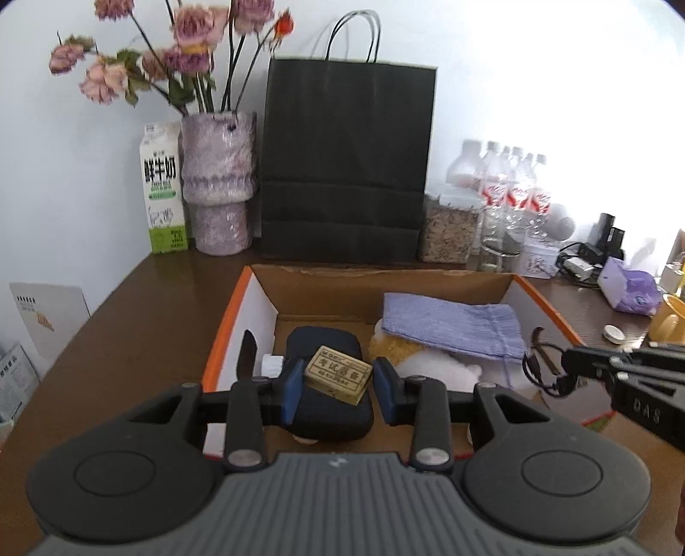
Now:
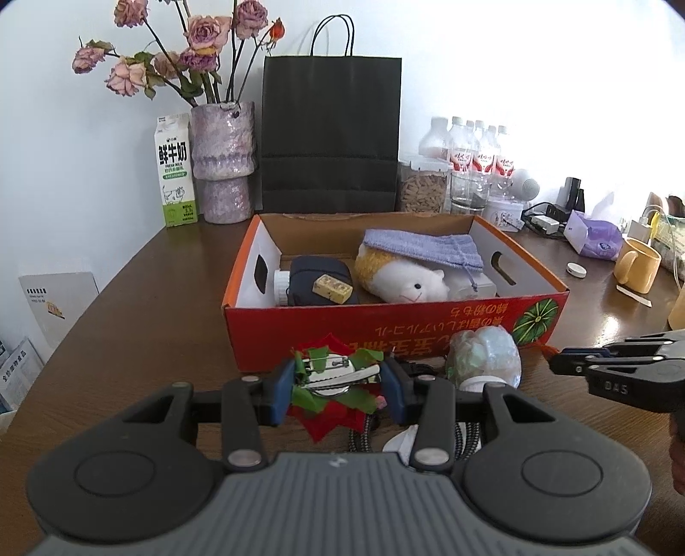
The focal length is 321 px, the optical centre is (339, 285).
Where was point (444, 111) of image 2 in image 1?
[478, 133]
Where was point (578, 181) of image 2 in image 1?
[612, 218]
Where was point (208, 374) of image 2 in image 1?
hidden
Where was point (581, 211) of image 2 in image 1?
[620, 258]
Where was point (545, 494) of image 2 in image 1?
on the gripper
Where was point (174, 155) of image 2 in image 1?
[162, 172]
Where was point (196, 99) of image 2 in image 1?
[187, 106]
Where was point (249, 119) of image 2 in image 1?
[249, 133]
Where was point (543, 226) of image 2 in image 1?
[576, 272]
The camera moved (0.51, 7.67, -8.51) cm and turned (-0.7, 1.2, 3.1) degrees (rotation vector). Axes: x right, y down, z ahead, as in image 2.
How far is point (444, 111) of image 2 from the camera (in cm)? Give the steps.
Match in image 1: (478, 133)
Lens distortion: too large to triangulate
Estimated depth ≈ 61.6 cm
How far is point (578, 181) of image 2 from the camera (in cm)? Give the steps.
Match in image 1: (612, 218)
Lens distortion: too large to triangulate
Estimated depth ≈ 68.4 cm
